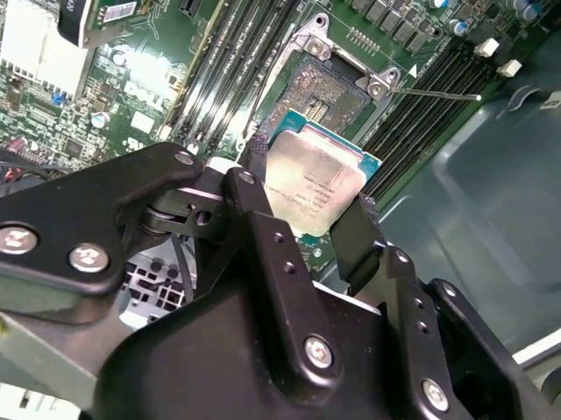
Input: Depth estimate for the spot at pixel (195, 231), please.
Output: 10.5 cm
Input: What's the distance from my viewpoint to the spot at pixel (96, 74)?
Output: 21.9 cm
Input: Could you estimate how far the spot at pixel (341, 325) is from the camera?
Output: 8.1 cm
